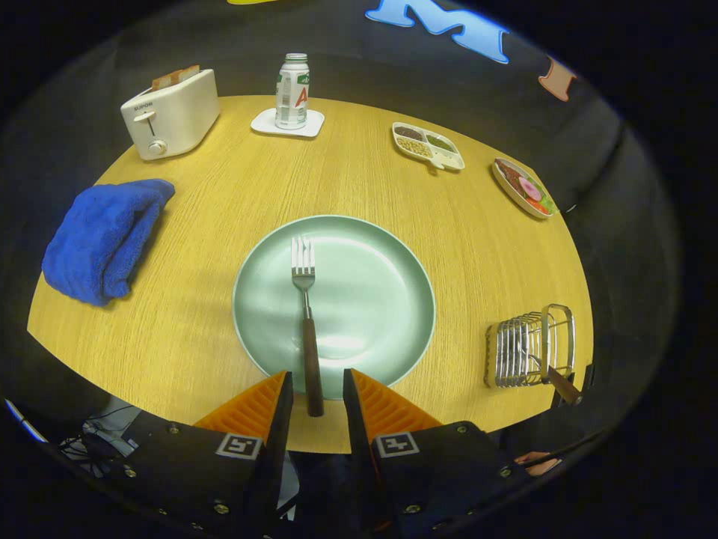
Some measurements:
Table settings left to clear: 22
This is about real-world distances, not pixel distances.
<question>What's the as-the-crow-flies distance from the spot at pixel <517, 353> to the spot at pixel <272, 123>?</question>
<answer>roughly 57.0 cm</answer>
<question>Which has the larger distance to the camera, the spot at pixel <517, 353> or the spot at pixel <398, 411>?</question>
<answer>the spot at pixel <517, 353></answer>
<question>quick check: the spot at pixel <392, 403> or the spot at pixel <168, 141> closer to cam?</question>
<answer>the spot at pixel <392, 403></answer>
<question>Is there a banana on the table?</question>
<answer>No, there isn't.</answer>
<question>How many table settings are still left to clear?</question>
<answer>22 table settings</answer>
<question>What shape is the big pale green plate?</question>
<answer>Round</answer>
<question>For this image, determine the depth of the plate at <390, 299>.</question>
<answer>roughly 26.1 cm</answer>
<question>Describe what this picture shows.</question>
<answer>A robot gripper is over a wooden table set with a fork on a pale green plate, a folded blue towel, a white toaster, a bottle, a wire rack and small dishes of food.</answer>
